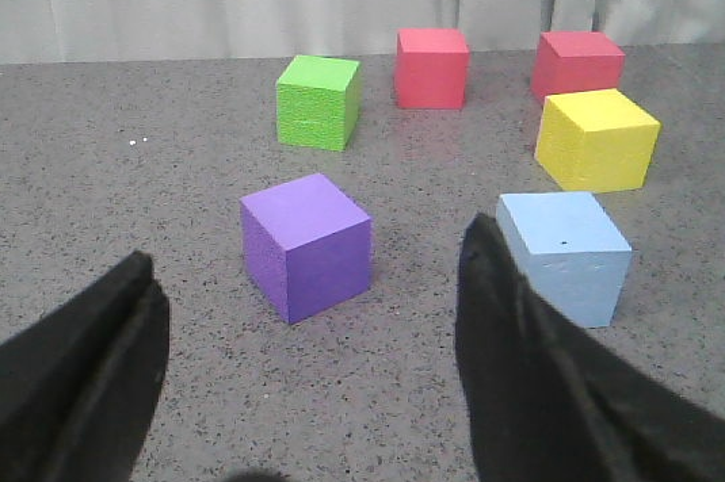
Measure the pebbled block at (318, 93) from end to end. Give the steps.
Real span ≈ 8.1 cm
Endpoints: (313, 146), (322, 57)
Span in pixels = √((322 - 313)² + (146 - 57)²) = 89 px
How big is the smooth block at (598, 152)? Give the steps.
Real span ≈ 8.1 cm
Endpoints: (598, 91), (598, 191)
Span in pixels = 191 - 91 = 100 px
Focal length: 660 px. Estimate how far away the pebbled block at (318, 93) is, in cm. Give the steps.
Depth = focal length × real span / span in pixels = 660 × 8.1 / 89 = 60.1 cm
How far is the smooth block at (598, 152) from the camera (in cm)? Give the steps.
Depth = focal length × real span / span in pixels = 660 × 8.1 / 100 = 53.5 cm
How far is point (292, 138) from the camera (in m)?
0.585
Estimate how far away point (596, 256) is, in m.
0.375
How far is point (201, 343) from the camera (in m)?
0.393
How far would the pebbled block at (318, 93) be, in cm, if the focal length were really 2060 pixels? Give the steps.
Depth = focal length × real span / span in pixels = 2060 × 8.1 / 89 = 187.5 cm
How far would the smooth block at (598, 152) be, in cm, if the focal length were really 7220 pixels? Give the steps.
Depth = focal length × real span / span in pixels = 7220 × 8.1 / 100 = 584.8 cm
